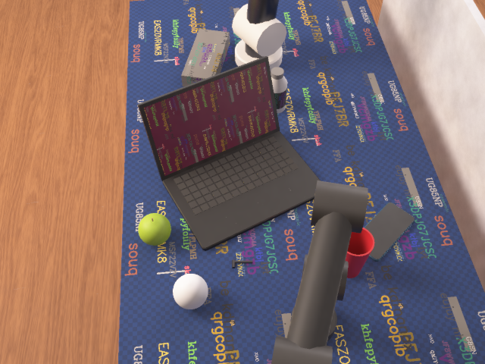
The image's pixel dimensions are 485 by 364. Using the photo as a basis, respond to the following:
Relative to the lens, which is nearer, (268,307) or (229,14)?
(268,307)

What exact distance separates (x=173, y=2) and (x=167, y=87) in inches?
14.66

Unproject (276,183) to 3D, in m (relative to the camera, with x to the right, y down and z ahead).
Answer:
(0.077, 0.004, 1.252)

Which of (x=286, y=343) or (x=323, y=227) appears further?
(x=323, y=227)

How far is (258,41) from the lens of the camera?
1398mm

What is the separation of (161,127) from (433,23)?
2.494ft

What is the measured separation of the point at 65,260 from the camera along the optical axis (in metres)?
2.002

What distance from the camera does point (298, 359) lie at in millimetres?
660

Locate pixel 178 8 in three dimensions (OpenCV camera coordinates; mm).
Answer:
(-191, -515, 1672)

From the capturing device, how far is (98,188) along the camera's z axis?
7.215 feet

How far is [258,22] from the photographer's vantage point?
4.578ft

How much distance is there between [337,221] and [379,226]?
473 millimetres

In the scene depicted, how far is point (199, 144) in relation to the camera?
4.142 feet

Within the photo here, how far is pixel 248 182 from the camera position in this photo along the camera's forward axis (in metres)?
1.254

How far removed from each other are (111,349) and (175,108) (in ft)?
3.157

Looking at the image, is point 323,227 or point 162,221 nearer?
point 323,227

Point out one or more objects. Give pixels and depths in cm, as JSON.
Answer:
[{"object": "ball", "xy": [190, 291], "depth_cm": 103.5}, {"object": "laptop", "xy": [226, 153], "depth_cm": 130.7}]

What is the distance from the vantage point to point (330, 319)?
27.53 inches
